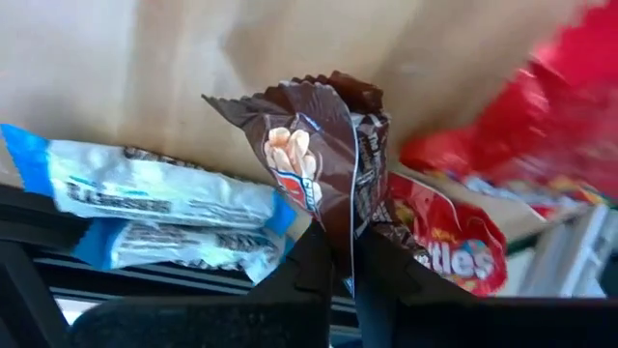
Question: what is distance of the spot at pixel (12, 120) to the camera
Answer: 10 cm

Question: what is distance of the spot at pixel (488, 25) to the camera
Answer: 7 cm

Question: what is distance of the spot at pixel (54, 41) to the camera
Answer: 8 cm

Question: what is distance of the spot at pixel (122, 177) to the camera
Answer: 10 cm

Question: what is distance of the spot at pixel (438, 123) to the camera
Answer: 10 cm

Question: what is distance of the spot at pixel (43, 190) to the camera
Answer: 10 cm

